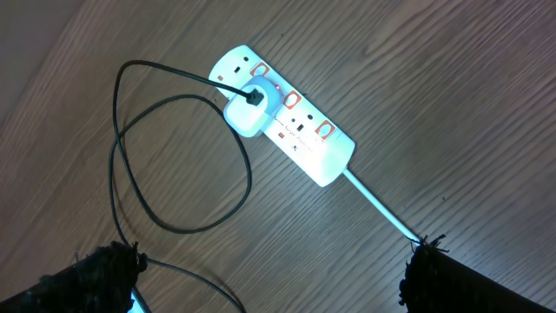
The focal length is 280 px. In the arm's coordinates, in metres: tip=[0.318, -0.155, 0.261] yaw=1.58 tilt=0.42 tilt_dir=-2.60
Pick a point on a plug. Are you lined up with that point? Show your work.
Plug: at (253, 96)
Where the gripper would land: (322, 172)
Offset right in the picture ≈ -0.071 m
Offset up in the picture ≈ 0.083 m
Picture right, in the arm's axes = (cos(yaw), sin(yaw)) = (cos(1.58), sin(1.58)) = (-0.009, 1.000)
Picture up, in the arm's axes = (-sin(yaw), cos(yaw)) = (-1.000, -0.009)
Move = offset right * picture right + offset up * picture up = -0.071 * (-0.009, 1.000) + 0.083 * (-1.000, -0.009) = (-0.082, -0.072) m
New position = tip + move = (0.318, -0.155) + (-0.082, -0.072) = (0.236, -0.227) m
Length of the move = sqrt((-0.082)^2 + (-0.072)^2) = 0.109 m
Lined up (within 0.02 m)? 0.109 >= 0.02, so no
